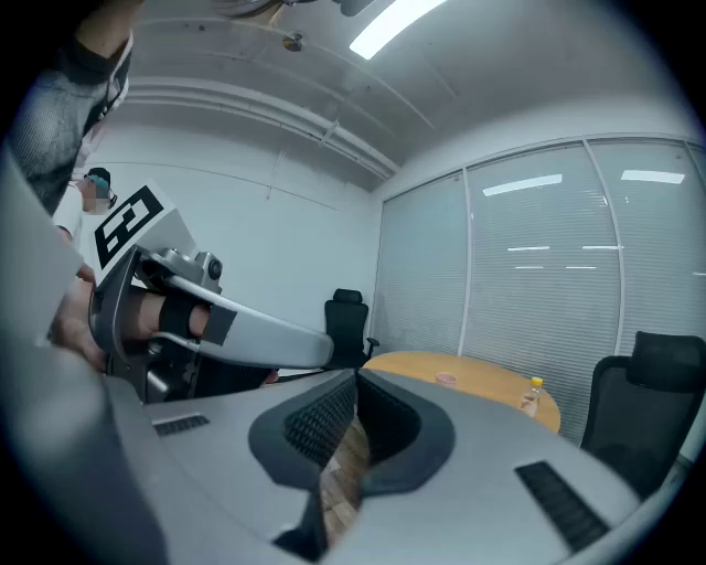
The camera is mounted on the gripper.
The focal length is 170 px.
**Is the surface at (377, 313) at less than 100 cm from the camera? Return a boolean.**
false

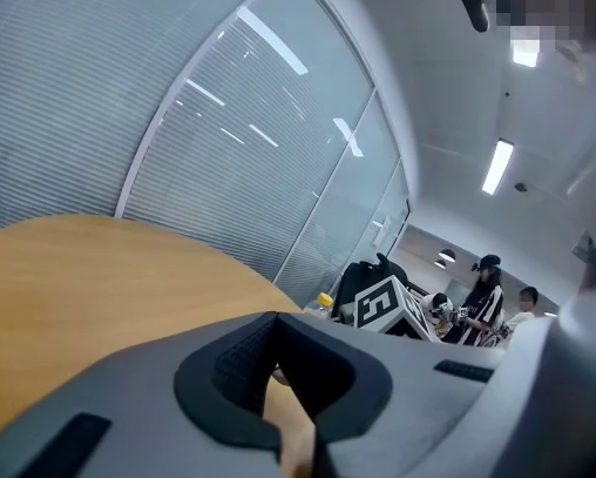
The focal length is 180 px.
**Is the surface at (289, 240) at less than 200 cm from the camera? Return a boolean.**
true

